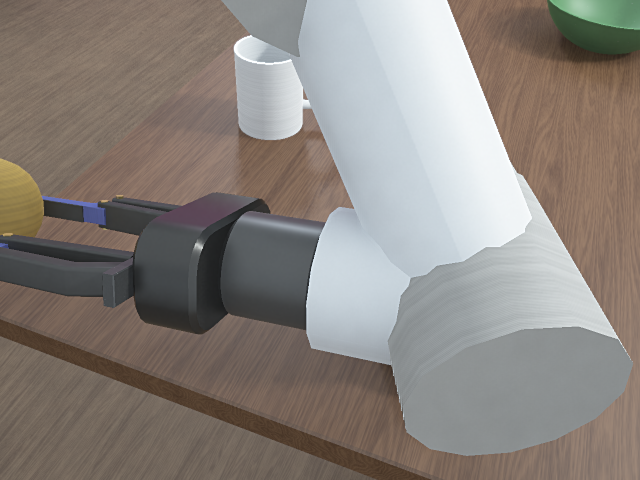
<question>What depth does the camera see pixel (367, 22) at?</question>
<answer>Its depth is about 21.9 cm.</answer>
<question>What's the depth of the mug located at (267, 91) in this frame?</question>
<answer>Approximately 60.2 cm.</answer>
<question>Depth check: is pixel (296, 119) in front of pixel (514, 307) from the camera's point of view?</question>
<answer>No.</answer>
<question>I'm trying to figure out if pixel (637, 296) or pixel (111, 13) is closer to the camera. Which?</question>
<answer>The closer one is pixel (637, 296).</answer>
